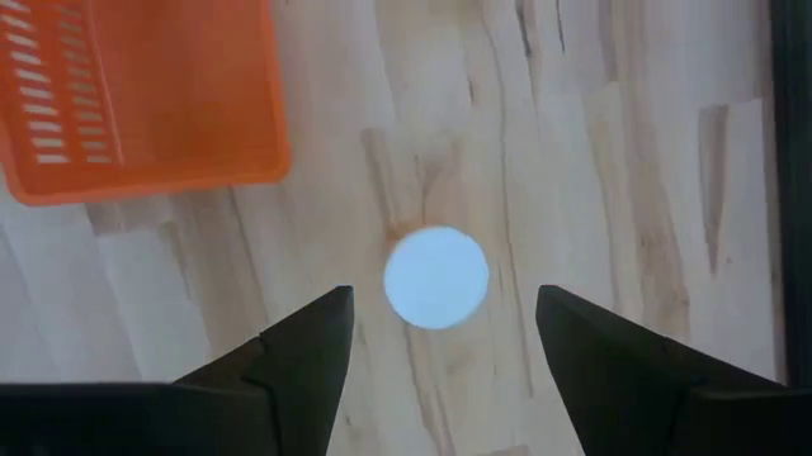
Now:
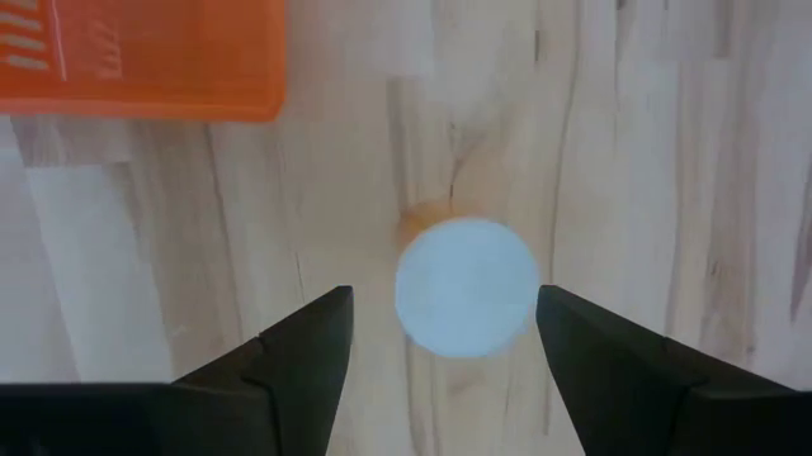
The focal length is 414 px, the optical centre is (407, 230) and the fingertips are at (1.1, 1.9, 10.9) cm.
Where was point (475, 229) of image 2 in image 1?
[434, 234]
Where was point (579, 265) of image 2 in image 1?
[533, 250]
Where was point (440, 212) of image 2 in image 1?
[415, 226]
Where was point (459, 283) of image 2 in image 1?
[429, 273]
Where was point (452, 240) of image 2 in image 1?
[419, 243]
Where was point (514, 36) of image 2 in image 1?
[454, 87]
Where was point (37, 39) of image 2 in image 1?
[103, 141]
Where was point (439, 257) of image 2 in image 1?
[412, 257]
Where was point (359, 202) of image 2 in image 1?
[352, 227]
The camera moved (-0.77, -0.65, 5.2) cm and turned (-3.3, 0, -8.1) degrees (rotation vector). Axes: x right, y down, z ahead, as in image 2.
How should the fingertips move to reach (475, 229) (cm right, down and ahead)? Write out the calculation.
Match in image 1: (434, 234)
Lens distortion: small
Corrected for the turn = (434, 234) rotated by (3.3, 0, 8.1) degrees = (435, 214)
Disparity in x = 435 - 475 = -40 px
Pixels from centre = 435 - 407 = 28 px
Depth = (focal length * move right - pixels from centre * move ahead) / disparity = (414 * (-0.77) - 28 * 5.2) / (-40) = (-318.78 - 145.6) / (-40) = -464.38 / (-40) = 11.6 cm
Right of the camera = (x - centre x) * depth / focal length = (475 - 407) * 11.6 / 414 = 1.9 cm
Down from the camera = (y - centre y) * depth / focal length = (229 - 230) * 11.6 / 414 = 0.0 cm
From the fingertips = (right, down, depth) - fingertips = (1.9, 0.0, 11.6) - (1.1, 1.9, 10.9) = (0.8, -1.9, 0.7) cm
Is that point where the fingertips would close? maybe
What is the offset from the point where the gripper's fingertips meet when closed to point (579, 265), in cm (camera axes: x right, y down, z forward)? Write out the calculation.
Match in image 1: (533, 250)
Lens distortion: small
Corrected for the turn = (533, 250) rotated by (3.3, 0, 8.1) degrees = (530, 244)
Disparity in x = 530 - 579 = -49 px
Pixels from centre = 530 - 407 = 123 px
Depth = (focal length * move right - pixels from centre * move ahead) / disparity = (414 * (-0.77) - 123 * 5.2) / (-49) = (-318.78 - 639.6) / (-49) = -958.38 / (-49) = 19.6 cm
Right of the camera = (x - centre x) * depth / focal length = (579 - 407) * 19.6 / 414 = 8.1 cm
Down from the camera = (y - centre y) * depth / focal length = (265 - 230) * 19.6 / 414 = 1.7 cm
From the fingertips = (right, down, depth) - fingertips = (8.1, 1.7, 19.6) - (1.1, 1.9, 10.9) = (7.0, -0.2, 8.7) cm
Is that point where the fingertips would close? no
